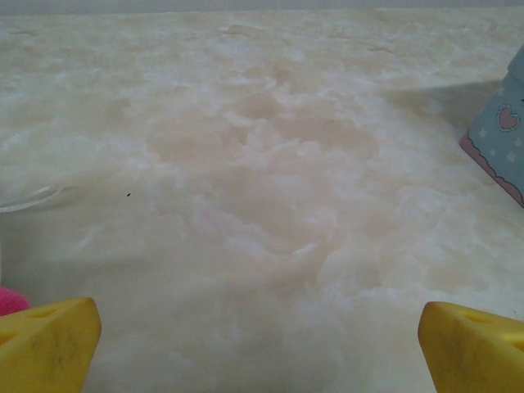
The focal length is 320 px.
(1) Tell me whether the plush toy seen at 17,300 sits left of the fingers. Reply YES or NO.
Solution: YES
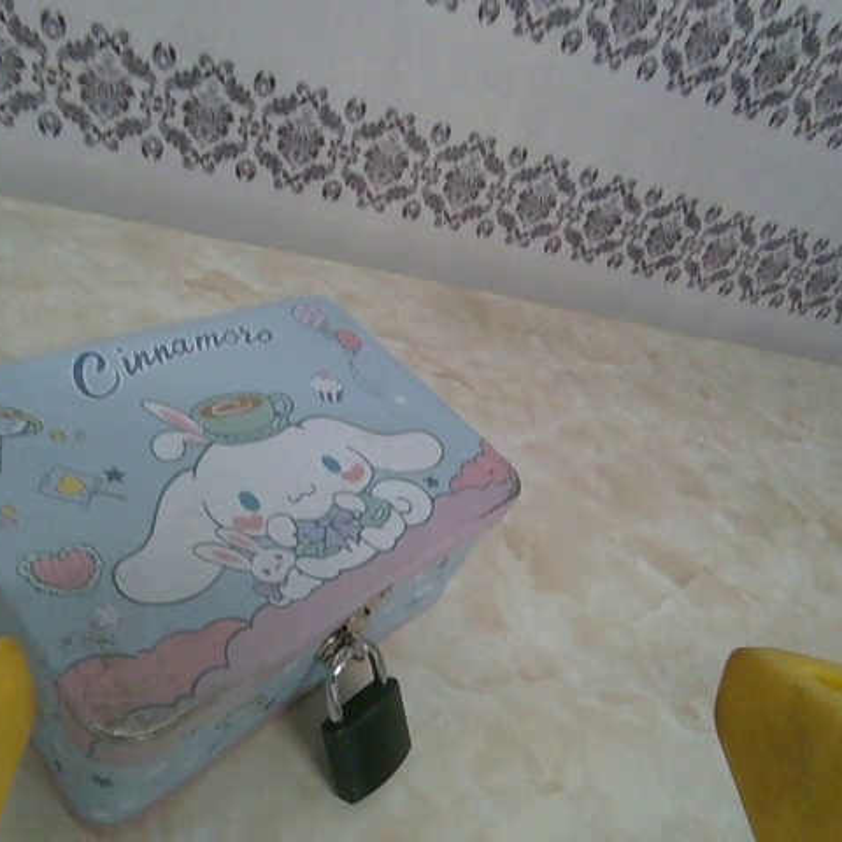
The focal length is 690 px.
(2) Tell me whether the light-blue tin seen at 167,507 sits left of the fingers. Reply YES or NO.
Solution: YES
